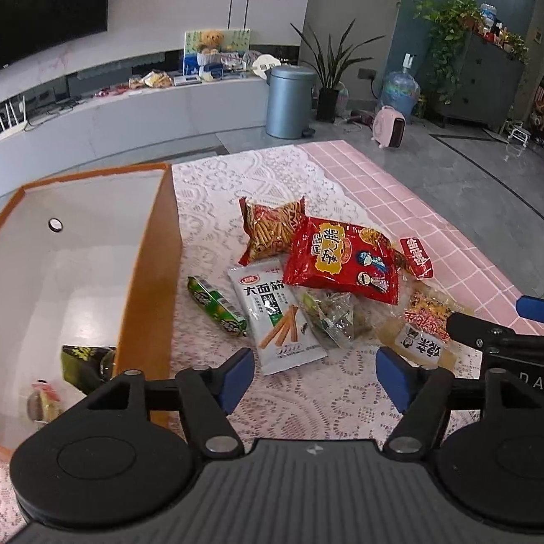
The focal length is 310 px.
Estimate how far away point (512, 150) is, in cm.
256.9
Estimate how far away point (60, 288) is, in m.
0.296
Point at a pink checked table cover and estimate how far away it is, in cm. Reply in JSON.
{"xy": [401, 197], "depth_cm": 54.2}
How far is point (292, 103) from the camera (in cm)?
147.5
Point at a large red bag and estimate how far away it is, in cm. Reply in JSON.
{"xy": [343, 262], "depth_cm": 33.5}
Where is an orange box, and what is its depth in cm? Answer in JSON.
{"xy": [150, 293], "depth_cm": 22.5}
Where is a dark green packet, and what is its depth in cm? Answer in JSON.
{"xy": [81, 360], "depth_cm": 19.6}
